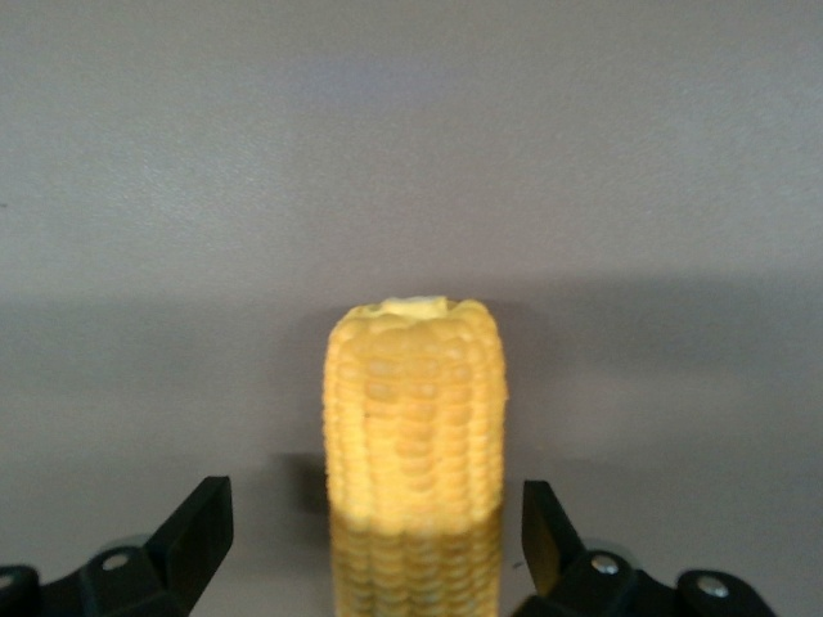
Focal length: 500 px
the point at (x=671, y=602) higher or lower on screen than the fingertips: Lower.
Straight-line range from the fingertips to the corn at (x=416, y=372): 6.6 centimeters.
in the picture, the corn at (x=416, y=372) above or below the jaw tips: Above.
